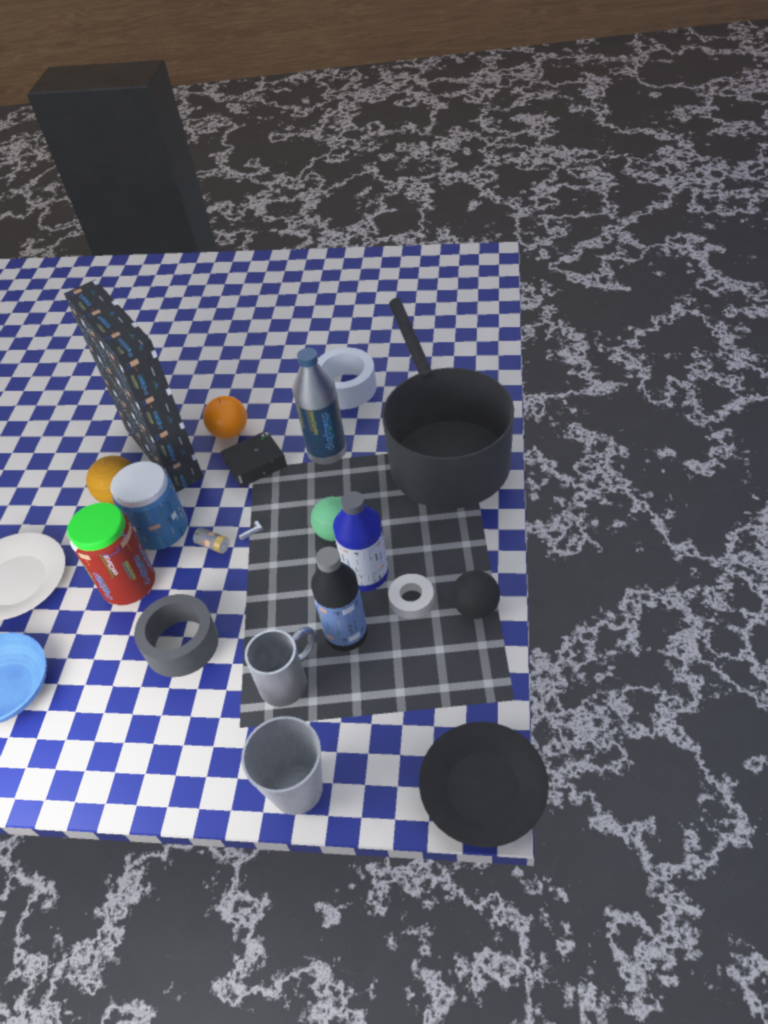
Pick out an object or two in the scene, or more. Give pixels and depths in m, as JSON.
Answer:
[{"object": "plate", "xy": [483, 784], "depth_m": 1.012}]

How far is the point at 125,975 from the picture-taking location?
1.492 m

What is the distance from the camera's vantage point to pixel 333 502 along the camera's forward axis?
1241 mm

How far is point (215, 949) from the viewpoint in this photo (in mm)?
1505

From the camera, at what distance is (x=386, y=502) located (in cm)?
131.9

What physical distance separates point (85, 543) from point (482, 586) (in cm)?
53.5

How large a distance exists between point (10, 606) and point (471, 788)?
72.8 centimetres

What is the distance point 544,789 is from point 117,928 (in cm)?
98.2

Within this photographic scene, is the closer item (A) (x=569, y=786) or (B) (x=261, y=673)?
(B) (x=261, y=673)

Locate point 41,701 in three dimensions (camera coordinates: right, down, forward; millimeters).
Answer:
(-468, 259, 1148)

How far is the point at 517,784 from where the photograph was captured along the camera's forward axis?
3.306ft

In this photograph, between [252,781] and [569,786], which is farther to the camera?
[569,786]

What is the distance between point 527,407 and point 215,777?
1535mm

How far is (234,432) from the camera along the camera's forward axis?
1415mm

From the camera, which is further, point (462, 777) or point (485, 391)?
point (485, 391)

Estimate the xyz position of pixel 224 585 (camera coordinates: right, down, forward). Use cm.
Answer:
(-23.6, 10.9, 124.5)

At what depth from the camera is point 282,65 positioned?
12.649 feet

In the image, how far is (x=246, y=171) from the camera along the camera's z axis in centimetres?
332.4
